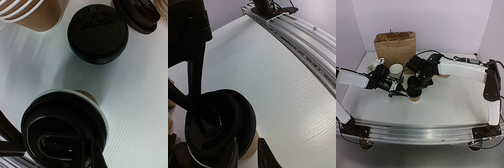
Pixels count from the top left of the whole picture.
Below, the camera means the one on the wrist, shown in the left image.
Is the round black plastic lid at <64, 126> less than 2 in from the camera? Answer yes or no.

no

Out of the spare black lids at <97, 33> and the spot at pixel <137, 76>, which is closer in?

spare black lids at <97, 33>

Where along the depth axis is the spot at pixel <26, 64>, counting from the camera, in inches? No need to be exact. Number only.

8

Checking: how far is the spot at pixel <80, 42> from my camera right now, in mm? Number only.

154

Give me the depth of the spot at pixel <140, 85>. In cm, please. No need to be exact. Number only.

19

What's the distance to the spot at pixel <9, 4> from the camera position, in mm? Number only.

86

